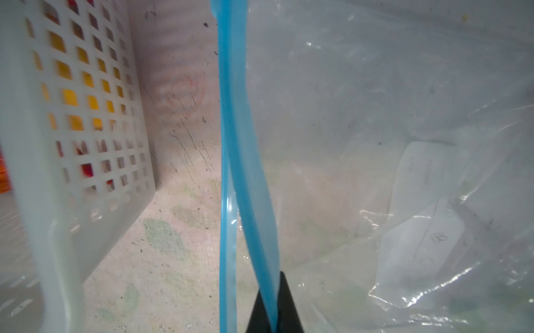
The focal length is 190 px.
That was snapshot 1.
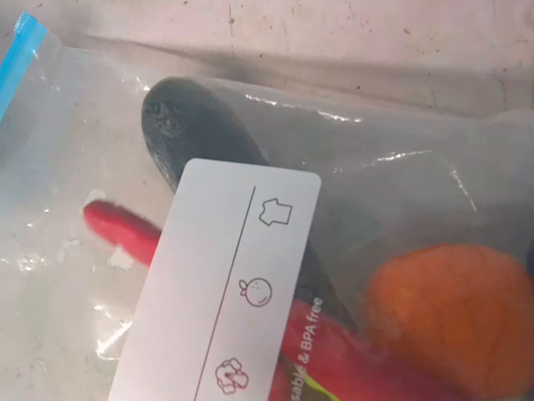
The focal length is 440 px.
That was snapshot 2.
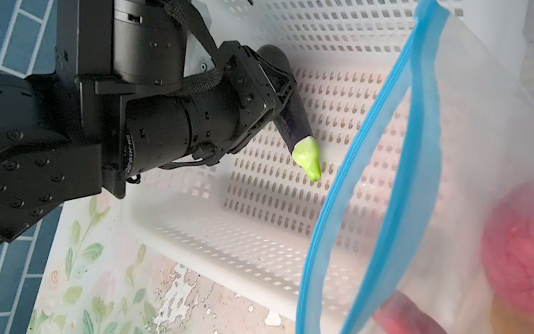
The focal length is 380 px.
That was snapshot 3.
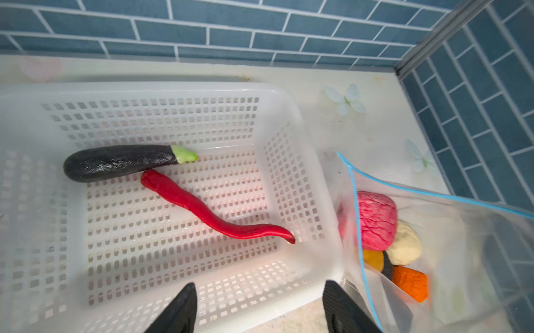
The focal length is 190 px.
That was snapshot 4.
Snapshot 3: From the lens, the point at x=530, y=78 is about 0.306 m away.
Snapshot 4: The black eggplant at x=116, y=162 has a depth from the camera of 0.254 m.
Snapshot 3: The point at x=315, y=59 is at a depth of 0.445 m.
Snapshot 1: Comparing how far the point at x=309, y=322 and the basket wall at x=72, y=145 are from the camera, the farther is the point at x=309, y=322.
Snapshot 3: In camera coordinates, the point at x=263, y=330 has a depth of 0.416 m.
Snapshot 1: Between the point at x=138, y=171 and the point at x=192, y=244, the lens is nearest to the point at x=138, y=171.
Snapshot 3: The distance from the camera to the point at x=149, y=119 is 0.255 m.
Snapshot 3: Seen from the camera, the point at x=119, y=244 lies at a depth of 0.600 m.
